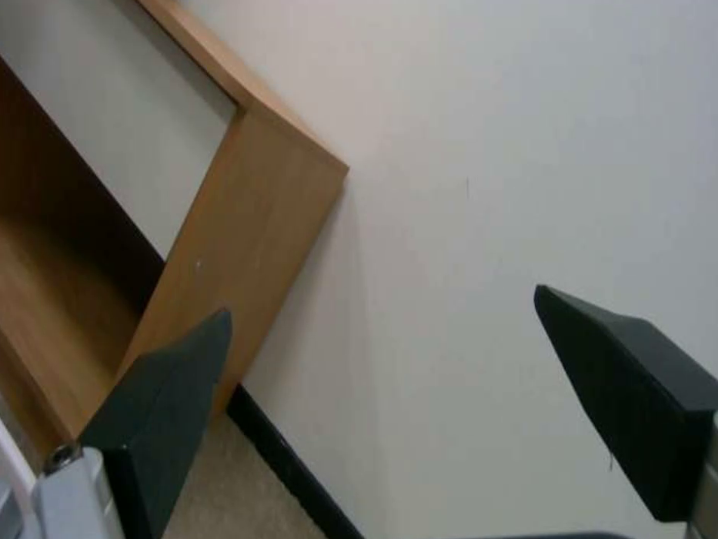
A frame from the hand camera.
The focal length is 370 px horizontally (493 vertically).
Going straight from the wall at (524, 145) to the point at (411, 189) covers 18.6 cm.
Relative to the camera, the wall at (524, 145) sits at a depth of 60.0 cm.
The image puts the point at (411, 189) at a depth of 65.1 cm.
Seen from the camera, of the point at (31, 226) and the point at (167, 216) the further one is the point at (31, 226).
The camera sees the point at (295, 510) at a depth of 69.9 cm.
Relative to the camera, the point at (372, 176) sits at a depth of 67.0 cm.
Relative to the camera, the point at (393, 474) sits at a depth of 66.6 cm.
